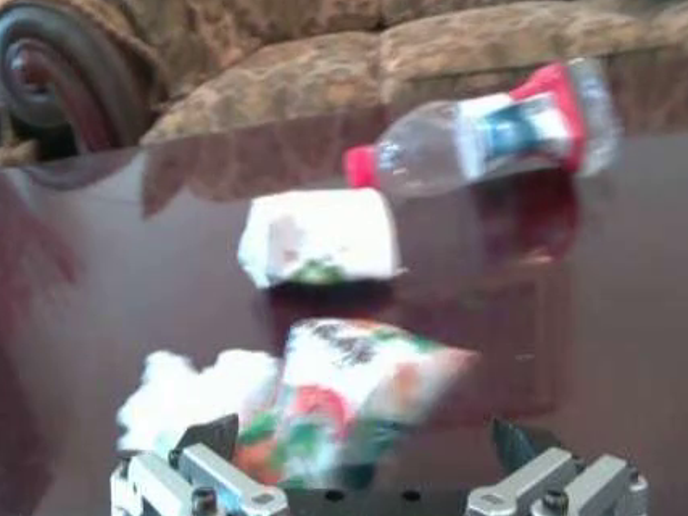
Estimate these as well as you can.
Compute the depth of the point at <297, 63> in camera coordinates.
1266 mm
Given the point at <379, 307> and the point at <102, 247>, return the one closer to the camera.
the point at <379, 307>
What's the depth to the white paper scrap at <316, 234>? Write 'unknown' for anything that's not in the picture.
361 mm
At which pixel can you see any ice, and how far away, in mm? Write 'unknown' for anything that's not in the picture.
unknown
